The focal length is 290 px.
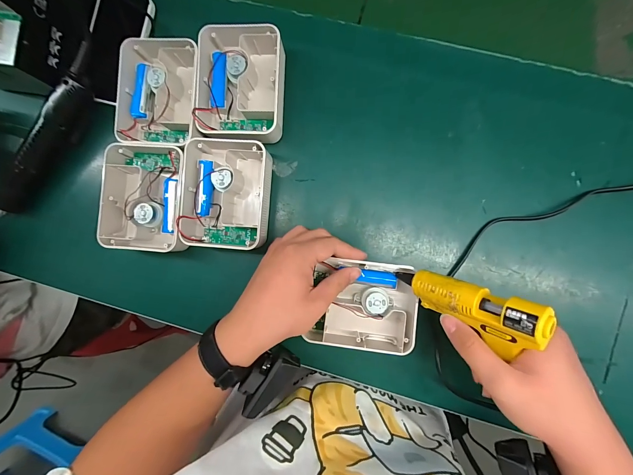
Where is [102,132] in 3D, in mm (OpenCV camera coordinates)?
(-297, -146, 398)

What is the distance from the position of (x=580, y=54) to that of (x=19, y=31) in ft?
2.141

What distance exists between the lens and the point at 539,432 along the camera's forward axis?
23.0cm

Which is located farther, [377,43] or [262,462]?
[377,43]

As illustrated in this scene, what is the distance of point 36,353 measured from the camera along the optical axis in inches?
20.69

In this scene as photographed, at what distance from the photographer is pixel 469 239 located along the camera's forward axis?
1.163 feet

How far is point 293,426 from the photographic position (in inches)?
11.11

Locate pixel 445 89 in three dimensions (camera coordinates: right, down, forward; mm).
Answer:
(160, -183, 356)

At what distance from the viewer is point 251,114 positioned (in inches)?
13.99

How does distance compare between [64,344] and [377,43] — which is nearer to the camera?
[377,43]

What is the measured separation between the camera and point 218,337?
0.906ft

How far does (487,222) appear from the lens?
35.3 cm

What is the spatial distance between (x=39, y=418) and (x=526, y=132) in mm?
1748

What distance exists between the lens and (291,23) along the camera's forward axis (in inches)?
14.51

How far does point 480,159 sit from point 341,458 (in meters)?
0.360

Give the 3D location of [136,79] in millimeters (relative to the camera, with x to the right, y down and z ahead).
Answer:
(-224, -197, 358)

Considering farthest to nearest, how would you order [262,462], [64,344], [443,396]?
[64,344] > [443,396] > [262,462]

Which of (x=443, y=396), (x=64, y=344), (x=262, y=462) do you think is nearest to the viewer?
(x=262, y=462)

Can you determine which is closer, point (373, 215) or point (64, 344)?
point (373, 215)

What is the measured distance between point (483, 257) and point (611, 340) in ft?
0.581

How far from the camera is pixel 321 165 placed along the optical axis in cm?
36.9

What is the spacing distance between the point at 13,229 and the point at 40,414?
1219 mm
